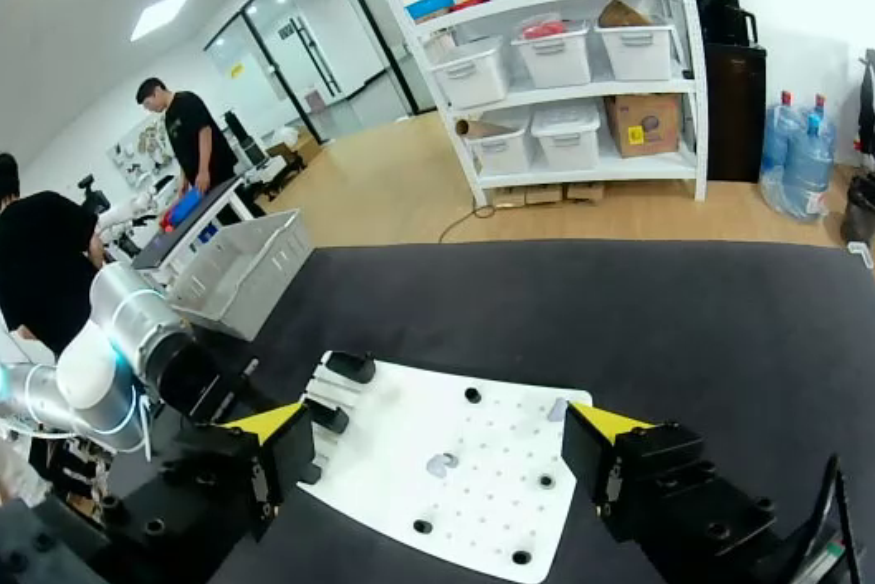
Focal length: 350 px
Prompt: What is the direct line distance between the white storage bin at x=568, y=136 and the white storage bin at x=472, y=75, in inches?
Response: 19.2 inches

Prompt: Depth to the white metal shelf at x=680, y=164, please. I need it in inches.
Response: 50.3 inches

